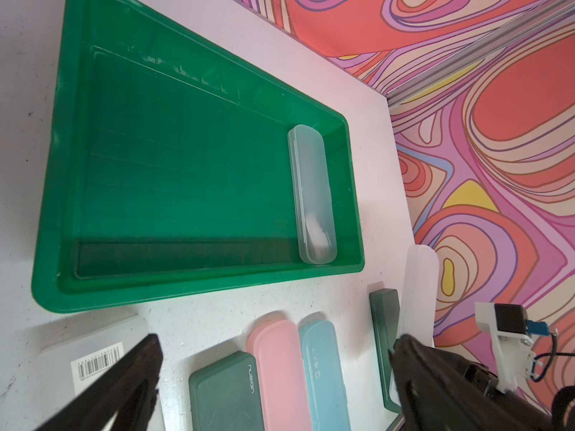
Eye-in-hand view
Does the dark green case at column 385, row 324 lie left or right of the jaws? right
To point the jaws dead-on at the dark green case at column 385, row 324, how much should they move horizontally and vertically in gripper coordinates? right 20.5 cm, then down 29.5 cm
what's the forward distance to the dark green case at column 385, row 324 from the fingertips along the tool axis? 25.4 cm
